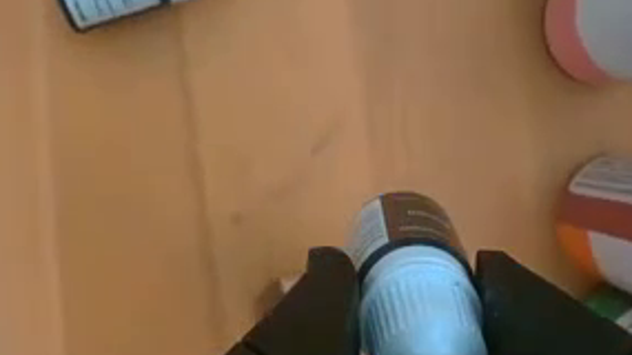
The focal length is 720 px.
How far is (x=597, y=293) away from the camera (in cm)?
19.3

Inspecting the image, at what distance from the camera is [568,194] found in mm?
190

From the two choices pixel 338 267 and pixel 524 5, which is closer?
pixel 338 267

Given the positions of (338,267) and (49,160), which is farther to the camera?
(49,160)

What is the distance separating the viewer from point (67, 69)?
0.181 m

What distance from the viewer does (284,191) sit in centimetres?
18.9

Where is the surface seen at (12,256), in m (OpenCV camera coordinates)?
(-0.075, 0.019, 0.183)

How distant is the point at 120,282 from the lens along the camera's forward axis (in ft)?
0.611

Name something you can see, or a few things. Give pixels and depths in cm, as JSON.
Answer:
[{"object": "translucent orange tray", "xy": [32, 103], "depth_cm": 18.1}, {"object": "small food coloring bottle", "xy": [413, 313], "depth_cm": 8.9}]

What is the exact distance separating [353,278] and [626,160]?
116mm

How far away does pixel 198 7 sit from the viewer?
183mm

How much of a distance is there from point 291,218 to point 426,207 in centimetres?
7.5

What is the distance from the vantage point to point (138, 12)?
0.168 metres

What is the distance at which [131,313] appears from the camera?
7.37 inches

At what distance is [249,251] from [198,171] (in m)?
0.025

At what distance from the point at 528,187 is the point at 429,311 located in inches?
4.60

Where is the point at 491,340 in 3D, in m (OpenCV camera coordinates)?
(0.022, 0.021, 0.091)

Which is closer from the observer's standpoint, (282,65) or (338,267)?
(338,267)
